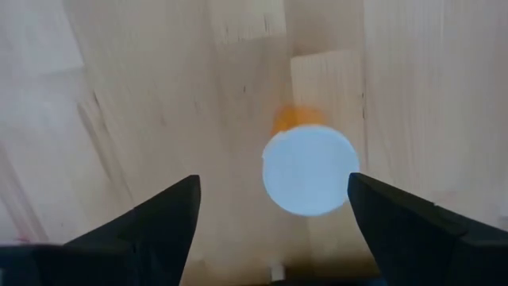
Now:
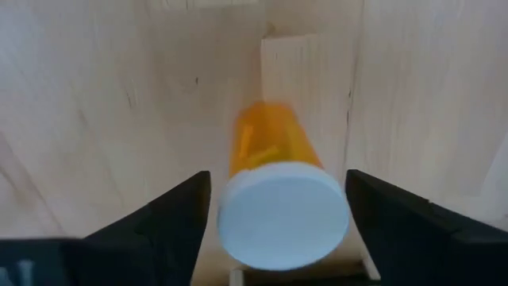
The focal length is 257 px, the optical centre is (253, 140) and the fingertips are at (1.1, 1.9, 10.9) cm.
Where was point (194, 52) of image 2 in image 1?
[242, 71]
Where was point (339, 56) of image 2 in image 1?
[351, 66]
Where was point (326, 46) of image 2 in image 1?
[340, 59]
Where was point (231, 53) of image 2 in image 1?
[269, 69]
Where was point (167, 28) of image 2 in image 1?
[224, 55]
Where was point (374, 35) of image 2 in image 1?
[376, 48]
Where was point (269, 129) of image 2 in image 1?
[298, 123]
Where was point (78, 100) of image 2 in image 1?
[162, 108]
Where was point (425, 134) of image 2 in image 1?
[437, 130]
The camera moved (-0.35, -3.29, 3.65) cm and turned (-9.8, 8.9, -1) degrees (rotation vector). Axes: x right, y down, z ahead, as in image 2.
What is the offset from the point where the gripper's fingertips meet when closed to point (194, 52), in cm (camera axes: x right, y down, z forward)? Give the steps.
In image 1: (242, 71)
Lens distortion: small
Corrected for the turn = (242, 71) rotated by (9.8, -8.9, 1) degrees = (201, 19)
Shift in y = 19 - 52 = -33 px
Pixels from centre = 19 - 140 = -121 px
Depth = (focal length * move down - pixels from centre * move ahead) / shift = (257 * (-3.29) - (-121) * 3.65) / (-33) = (-845.53 - (-441.65)) / (-33) = -403.88 / (-33) = 12.2 cm
Right of the camera = (x - centre x) * depth / focal length = (194 - 253) * 12.2 / 257 = -2.8 cm
Down from the camera = (y - centre y) * depth / focal length = (52 - 140) * 12.2 / 257 = -4.2 cm
From the fingertips = (right, down, depth) - fingertips = (-2.8, -4.2, 12.2) - (1.1, 1.9, 10.9) = (-3.9, -6.1, 1.3) cm
Would closing now pinch that exact spot? no
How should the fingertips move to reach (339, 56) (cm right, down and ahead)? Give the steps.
In image 1: (351, 66)
Lens distortion: small
Corrected for the turn = (351, 66) rotated by (9.8, -8.9, 1) degrees = (314, 22)
Shift in y = 22 - 56 = -34 px
Pixels from centre = 22 - 140 = -118 px
Depth = (focal length * move down - pixels from centre * move ahead) / shift = (257 * (-3.29) - (-118) * 3.65) / (-34) = (-845.53 - (-430.7)) / (-34) = -414.83 / (-34) = 12.2 cm
Right of the camera = (x - centre x) * depth / focal length = (339 - 253) * 12.2 / 257 = 4.1 cm
Down from the camera = (y - centre y) * depth / focal length = (56 - 140) * 12.2 / 257 = -4.0 cm
From the fingertips = (right, down, depth) - fingertips = (4.1, -4.0, 12.2) - (1.1, 1.9, 10.9) = (3.0, -5.9, 1.3) cm
Would closing now pinch that exact spot? no
